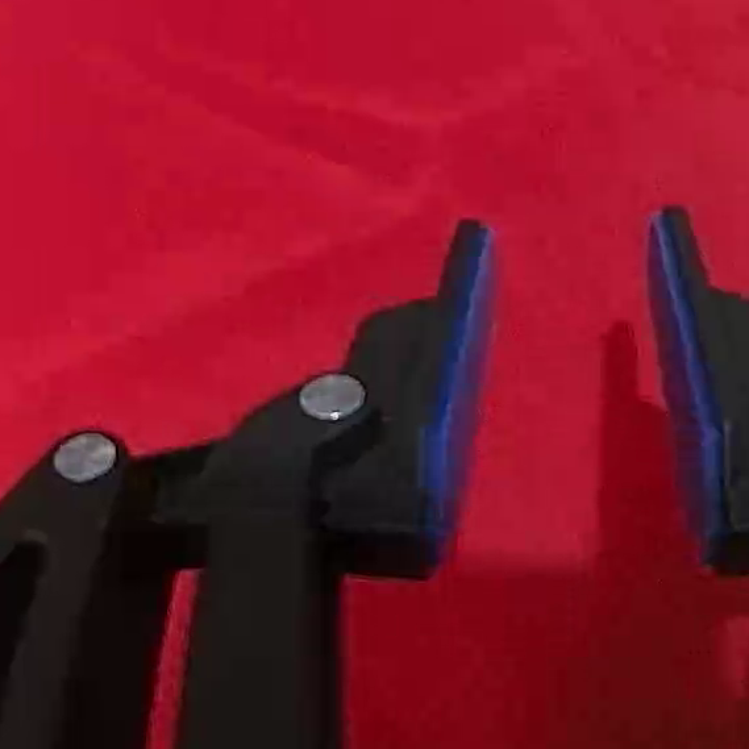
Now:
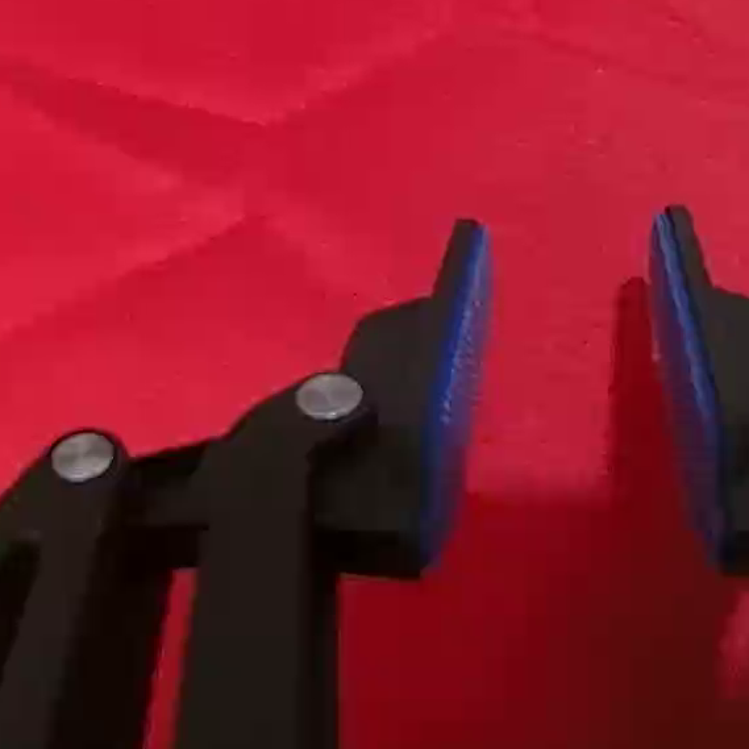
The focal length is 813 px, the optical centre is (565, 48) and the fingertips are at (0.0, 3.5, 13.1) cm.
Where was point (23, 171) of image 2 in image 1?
[182, 174]
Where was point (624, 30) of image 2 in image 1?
out of view
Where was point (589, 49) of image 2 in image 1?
[723, 85]
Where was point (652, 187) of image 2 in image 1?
out of view
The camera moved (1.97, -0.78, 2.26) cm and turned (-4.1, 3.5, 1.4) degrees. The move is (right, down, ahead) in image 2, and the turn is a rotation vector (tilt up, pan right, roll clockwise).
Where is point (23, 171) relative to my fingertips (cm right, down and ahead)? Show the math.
Same point in image 1: (182, 174)
Lens distortion: too large to triangulate
Estimated depth ≈ 14.4 cm
Right of the camera ≈ -11.6 cm
Down from the camera ≈ 2.6 cm
From the fingertips = (right, down, depth) − fingertips = (-11.6, 2.6, 14.4) − (0.0, 3.5, 13.1) = (-11.6, -0.9, 1.3) cm
Between the fingers? no
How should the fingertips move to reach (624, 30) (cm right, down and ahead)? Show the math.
Same point in image 1: out of view, so can't triangulate
Estimated depth ≈ 18.5 cm
Right of the camera = (x − centre x) × depth ÷ focal length = (624 − 565) × 18.5 ÷ 813 = 1.3 cm
Down from the camera = (y − centre y) × depth ÷ focal length = (30 − 48) × 18.5 ÷ 813 = -0.4 cm
From the fingertips = (right, down, depth) − fingertips = (1.3, -0.4, 18.5) − (0.0, 3.5, 13.1) = (1.3, -3.9, 5.4) cm
Between the fingers? no
